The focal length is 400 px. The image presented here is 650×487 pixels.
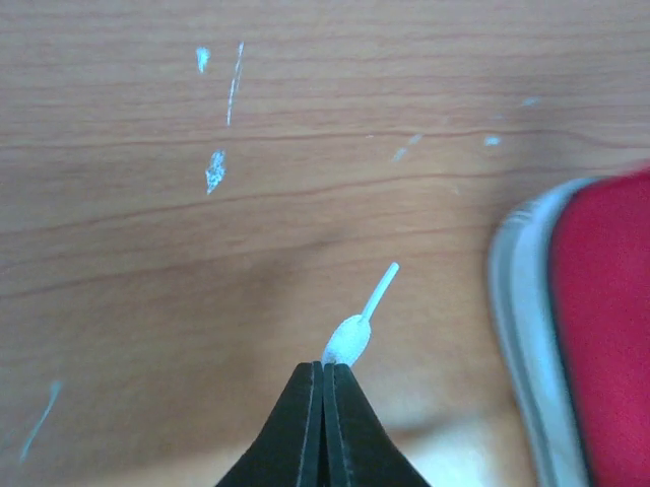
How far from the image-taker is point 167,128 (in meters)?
0.125

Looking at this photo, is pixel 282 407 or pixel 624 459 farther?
pixel 624 459

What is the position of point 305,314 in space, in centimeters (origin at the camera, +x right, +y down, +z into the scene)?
(-0.5, 2.2, 12.5)

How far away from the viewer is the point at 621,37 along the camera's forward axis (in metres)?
0.165

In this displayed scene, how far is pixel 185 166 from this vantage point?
0.408 feet

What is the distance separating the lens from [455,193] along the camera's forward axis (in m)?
0.141

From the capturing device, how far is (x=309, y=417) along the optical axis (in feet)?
0.235

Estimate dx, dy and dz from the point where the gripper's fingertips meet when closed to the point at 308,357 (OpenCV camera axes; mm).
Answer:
(-5, 1, 28)

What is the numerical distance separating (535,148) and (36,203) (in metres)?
0.170

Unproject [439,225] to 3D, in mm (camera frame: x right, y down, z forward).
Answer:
(41, -7, 138)

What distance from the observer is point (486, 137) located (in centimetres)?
14.6

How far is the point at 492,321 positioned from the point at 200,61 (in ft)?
0.432

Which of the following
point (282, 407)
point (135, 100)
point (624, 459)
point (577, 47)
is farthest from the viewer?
point (577, 47)

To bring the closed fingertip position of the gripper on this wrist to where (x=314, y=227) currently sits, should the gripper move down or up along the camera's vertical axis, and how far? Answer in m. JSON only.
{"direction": "up", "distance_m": 0.040}

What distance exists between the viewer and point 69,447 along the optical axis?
4.26 inches

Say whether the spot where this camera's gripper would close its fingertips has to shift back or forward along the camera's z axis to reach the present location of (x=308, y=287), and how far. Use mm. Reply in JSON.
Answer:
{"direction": "forward", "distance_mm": 31}

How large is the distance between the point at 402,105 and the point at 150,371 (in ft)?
0.394

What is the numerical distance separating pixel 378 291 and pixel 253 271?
4.1cm

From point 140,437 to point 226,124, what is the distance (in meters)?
0.098

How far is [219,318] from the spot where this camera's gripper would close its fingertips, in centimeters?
4.2

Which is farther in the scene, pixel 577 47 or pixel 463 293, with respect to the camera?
pixel 577 47

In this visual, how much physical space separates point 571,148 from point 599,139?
1.5 centimetres

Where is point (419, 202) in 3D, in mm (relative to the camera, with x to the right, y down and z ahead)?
(34, -15, 138)

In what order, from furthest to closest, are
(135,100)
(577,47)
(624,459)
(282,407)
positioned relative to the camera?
(577,47)
(135,100)
(624,459)
(282,407)

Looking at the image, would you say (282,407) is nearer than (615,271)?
Yes

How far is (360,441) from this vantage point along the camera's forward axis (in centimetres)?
6.0

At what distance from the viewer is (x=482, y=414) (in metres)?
0.132
